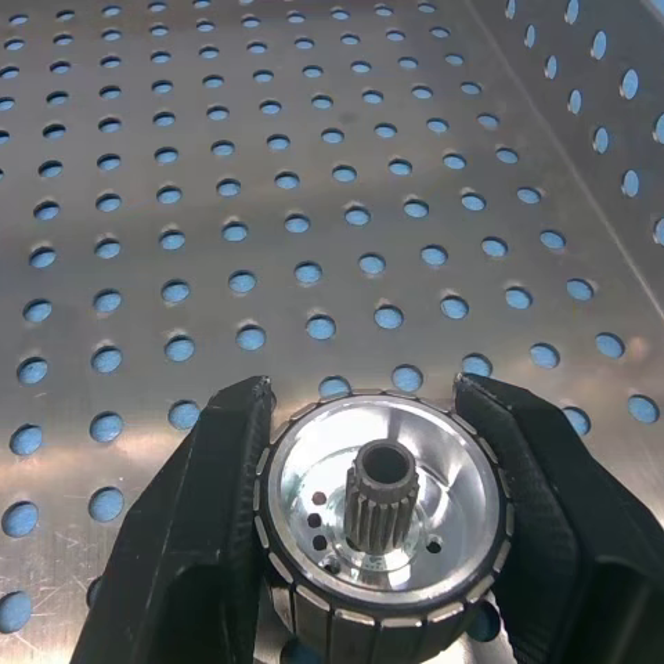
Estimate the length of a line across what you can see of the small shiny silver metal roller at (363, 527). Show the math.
True size ≈ 3.3 cm
Edges: (256, 527), (505, 527)
Size in the image = 505 - 256 = 249 px
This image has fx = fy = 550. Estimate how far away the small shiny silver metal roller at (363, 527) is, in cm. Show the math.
Depth = focal length · true size / size in the image = 550 · 3.3 / 249 = 7.3 cm
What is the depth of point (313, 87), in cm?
18.3
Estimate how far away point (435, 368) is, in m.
0.130
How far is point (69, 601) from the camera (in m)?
0.102
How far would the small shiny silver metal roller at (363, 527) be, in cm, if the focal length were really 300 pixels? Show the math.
Depth = focal length · true size / size in the image = 300 · 3.3 / 249 = 4.0 cm
